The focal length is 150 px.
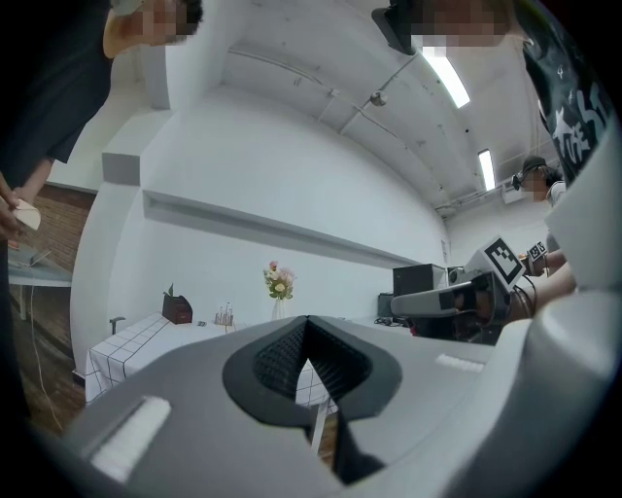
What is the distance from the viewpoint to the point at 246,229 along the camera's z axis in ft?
3.51

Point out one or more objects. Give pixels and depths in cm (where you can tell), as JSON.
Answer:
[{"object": "vase", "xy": [278, 310], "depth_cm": 60.7}, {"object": "flowers", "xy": [280, 280], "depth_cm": 61.9}, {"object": "table", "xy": [125, 339]}]

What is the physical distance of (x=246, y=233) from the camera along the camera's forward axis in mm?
1063

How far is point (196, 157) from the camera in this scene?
33.33 inches

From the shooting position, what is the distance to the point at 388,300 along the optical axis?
143.0 centimetres

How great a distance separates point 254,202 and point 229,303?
0.69 metres

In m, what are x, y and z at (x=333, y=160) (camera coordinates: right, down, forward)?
(0.293, -1.001, 1.551)

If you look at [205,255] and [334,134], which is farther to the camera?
[334,134]

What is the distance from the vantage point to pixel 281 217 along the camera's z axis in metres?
1.06

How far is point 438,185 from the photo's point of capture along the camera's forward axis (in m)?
2.31

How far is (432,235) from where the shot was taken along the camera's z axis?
255.2 cm

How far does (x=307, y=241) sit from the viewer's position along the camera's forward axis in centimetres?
129.3

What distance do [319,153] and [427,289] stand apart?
164.2 centimetres

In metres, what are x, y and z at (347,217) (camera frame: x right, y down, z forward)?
(0.379, -0.280, 1.393)

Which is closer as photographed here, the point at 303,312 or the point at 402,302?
the point at 402,302

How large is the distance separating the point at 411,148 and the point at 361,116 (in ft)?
3.67

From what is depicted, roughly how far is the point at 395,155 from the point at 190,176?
2790 mm

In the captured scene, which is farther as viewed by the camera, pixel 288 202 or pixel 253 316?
pixel 288 202
